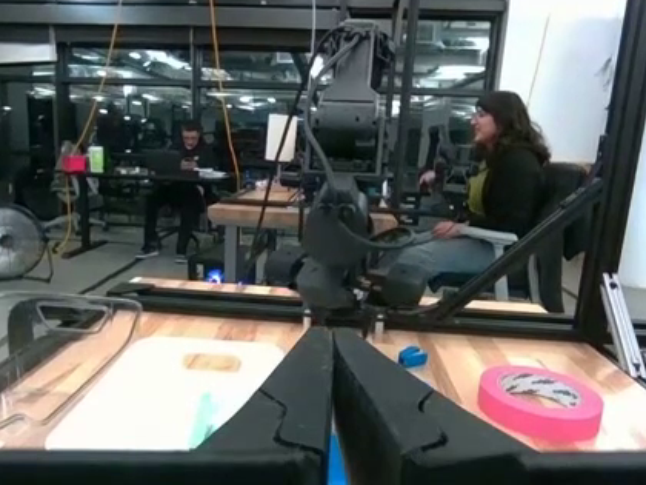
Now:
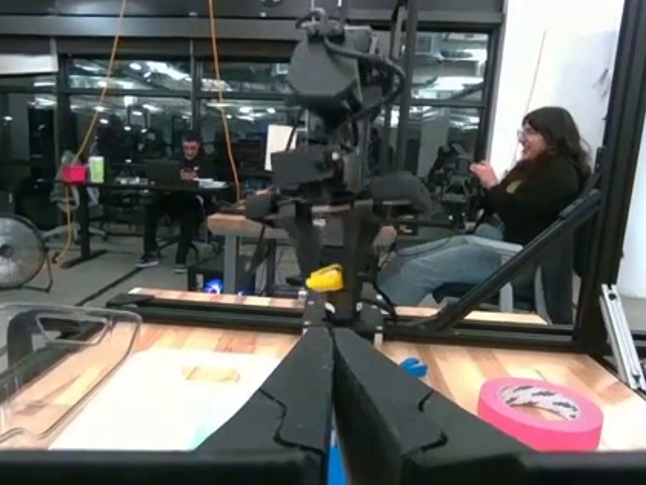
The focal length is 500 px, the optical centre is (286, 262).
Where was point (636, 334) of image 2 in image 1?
[636, 323]
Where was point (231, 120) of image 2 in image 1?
[231, 110]
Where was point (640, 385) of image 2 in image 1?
[640, 374]
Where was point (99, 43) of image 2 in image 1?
[98, 32]
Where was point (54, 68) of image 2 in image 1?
[53, 57]
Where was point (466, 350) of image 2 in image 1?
[466, 338]
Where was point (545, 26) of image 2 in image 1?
[548, 14]
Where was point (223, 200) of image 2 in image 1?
[224, 191]
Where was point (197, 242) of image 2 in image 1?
[197, 232]
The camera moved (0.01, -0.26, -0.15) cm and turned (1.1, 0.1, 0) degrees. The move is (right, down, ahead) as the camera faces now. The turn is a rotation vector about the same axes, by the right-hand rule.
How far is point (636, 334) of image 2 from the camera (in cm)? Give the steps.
Same point in image 1: (636, 323)
Lens distortion: small
With the camera's turn undone = (636, 323) rotated by (-1.1, -0.1, 0) degrees = (636, 333)
Parallax in y = 333 - 334 = -1 px, too small to triangulate
Depth ≈ 74.7 cm
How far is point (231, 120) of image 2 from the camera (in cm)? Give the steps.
Same point in image 1: (231, 110)
Lens distortion: small
With the camera's turn undone = (231, 110) rotated by (-1.1, -0.1, 0) degrees = (230, 120)
Parallax in x = 230 - 231 = -1 px, too small to triangulate
Depth ≈ 442.7 cm
